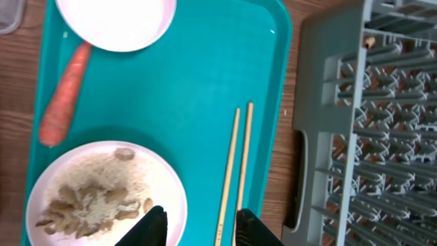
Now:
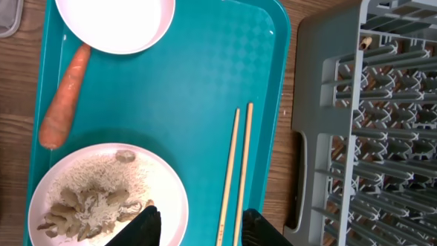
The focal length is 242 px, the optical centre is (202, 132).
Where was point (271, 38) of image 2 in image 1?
[272, 37]
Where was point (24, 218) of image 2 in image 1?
[23, 215]
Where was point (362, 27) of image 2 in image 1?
[366, 25]
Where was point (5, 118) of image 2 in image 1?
[5, 115]
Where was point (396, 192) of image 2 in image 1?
[397, 194]
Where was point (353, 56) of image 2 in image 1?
[355, 54]
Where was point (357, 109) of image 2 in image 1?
[358, 108]
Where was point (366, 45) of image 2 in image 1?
[369, 45]
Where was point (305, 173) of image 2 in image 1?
[305, 173]
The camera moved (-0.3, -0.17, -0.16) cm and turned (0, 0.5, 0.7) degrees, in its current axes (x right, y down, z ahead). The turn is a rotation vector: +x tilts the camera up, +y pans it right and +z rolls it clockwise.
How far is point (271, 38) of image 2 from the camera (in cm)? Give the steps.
In image 1: (272, 37)
Lens distortion: small
With the camera's turn undone = (272, 37) rotated by (0, -0.5, -0.7) degrees = (269, 36)
Shift in x = 269 - 271 = -2 px, too small to triangulate
Depth by eye: about 34.2 cm
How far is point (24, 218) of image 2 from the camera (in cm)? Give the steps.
In image 1: (23, 215)
Lens distortion: small
With the camera's turn undone = (23, 215) rotated by (0, -0.5, -0.7) degrees = (21, 218)
Shift in x = 21 - 24 = -3 px, too small to triangulate
Depth by eye: about 29.1 cm
